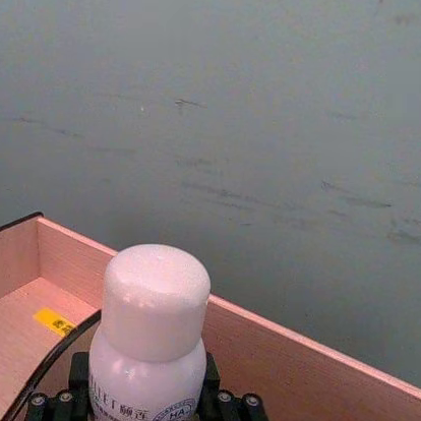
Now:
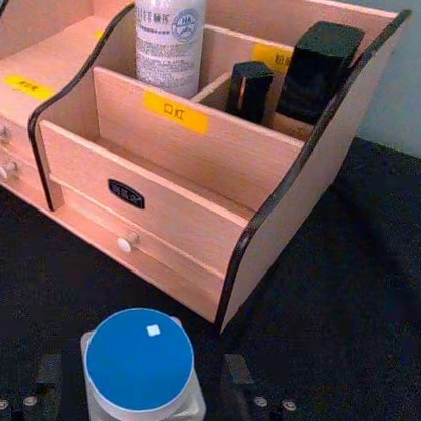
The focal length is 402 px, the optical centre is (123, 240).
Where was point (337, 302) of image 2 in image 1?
out of view
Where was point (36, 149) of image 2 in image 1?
out of view
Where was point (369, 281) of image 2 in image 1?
out of view
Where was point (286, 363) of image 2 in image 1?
out of view
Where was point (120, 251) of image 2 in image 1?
out of view
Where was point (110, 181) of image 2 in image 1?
out of view
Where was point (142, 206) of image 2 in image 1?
out of view
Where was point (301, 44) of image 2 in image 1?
out of view
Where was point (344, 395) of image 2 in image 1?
out of view
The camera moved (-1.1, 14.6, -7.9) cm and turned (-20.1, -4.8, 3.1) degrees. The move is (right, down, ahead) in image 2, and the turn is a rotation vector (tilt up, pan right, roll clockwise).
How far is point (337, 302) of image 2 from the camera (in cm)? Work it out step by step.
Match in image 1: out of view, so can't triangulate
Depth ≈ 27.1 cm
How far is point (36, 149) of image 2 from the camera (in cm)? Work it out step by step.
Match in image 1: out of view, so can't triangulate
Depth ≈ 28.7 cm
